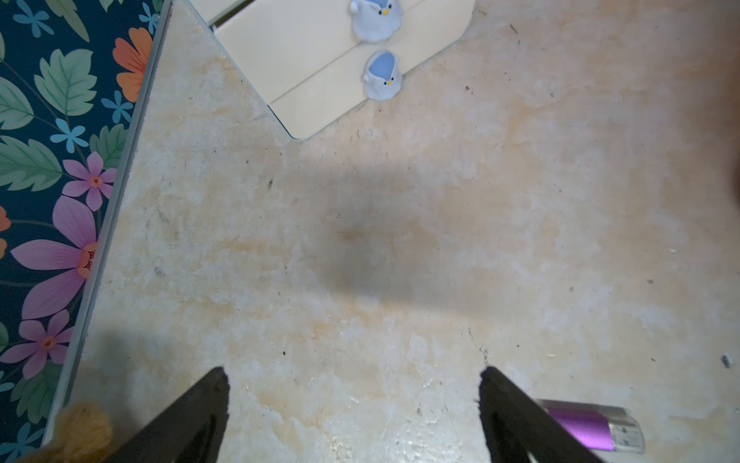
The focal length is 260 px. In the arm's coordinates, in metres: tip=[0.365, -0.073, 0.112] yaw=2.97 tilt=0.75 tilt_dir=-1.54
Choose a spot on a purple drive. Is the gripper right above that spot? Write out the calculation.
Purple drive: at (581, 425)
Spot straight below the gripper: (387, 342)
Gap right in the picture ≈ 0.115 m
Gap up in the picture ≈ -0.040 m
Picture right, in the arm's axes = (cos(yaw), sin(yaw)) = (cos(2.97), sin(2.97)) = (-0.985, 0.171)
Picture up, in the arm's axes = (-sin(yaw), cos(yaw)) = (-0.171, -0.985)
Move = gap right × picture right + gap up × picture up = 0.115 × (-0.985, 0.171) + (-0.040) × (-0.171, -0.985) = (-0.106, 0.059) m
Target = tip + move = (0.365, -0.073) + (-0.106, 0.059) = (0.259, -0.014) m
Length of the move = √((-0.106)² + 0.059²) = 0.121 m
Lined up (within 0.02 m)? 0.121 ≥ 0.02, so no
